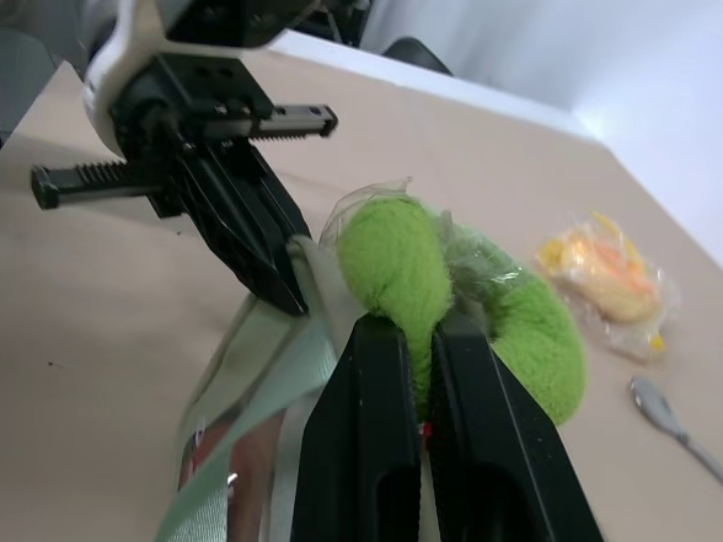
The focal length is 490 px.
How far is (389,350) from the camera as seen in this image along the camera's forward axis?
0.076 metres

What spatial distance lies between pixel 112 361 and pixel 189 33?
6.52 inches

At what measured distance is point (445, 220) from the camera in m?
0.102

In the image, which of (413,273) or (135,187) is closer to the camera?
(413,273)

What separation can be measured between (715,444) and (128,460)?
0.383 meters

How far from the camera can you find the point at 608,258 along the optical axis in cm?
40.7

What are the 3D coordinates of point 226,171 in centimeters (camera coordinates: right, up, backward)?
(-4.5, 3.4, -16.4)

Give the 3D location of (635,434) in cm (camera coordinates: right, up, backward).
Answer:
(18.7, -11.2, -32.8)

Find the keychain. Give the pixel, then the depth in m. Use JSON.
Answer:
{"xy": [515, 333], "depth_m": 0.104}

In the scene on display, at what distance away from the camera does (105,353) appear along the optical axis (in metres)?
0.247

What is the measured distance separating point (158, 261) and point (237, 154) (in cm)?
15.7

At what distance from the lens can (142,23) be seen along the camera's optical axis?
0.516 feet

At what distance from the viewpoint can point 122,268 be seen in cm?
28.8

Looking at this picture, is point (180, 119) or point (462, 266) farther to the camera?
point (180, 119)

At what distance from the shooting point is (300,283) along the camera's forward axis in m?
0.148

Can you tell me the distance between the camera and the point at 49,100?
0.387 m

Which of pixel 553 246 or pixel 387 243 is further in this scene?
pixel 553 246

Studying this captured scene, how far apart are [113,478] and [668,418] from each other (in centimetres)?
35.6
